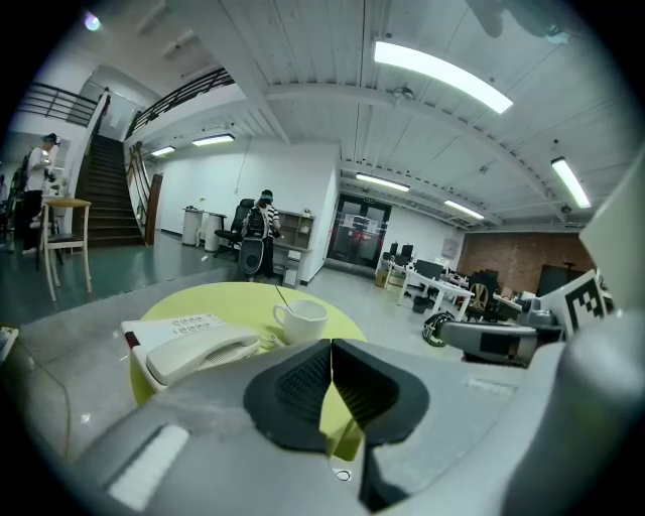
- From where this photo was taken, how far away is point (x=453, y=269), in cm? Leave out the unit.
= 383.1
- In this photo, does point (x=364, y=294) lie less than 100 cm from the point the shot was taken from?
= no
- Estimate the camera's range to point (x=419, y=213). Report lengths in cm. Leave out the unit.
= 384.3
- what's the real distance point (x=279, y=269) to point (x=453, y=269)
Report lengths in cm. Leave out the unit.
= 484.7
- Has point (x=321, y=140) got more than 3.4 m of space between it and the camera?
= no
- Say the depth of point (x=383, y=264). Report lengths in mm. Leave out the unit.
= 4142
